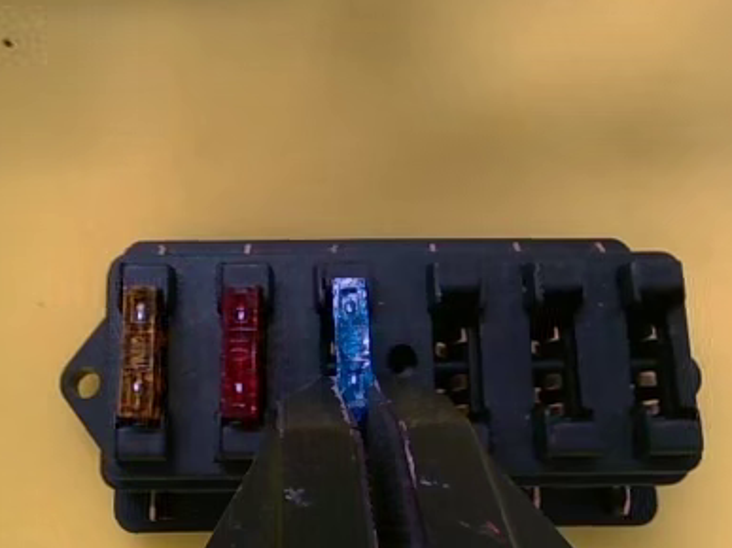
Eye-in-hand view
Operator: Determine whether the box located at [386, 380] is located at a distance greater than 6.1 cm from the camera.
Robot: yes
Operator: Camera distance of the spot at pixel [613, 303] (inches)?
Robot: 4.7 in
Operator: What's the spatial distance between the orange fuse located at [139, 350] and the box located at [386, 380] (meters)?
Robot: 0.036 m
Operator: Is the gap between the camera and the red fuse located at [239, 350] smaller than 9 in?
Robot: yes
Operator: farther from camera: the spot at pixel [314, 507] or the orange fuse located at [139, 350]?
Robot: the orange fuse located at [139, 350]
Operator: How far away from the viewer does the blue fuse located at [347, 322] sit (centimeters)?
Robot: 10.9 cm
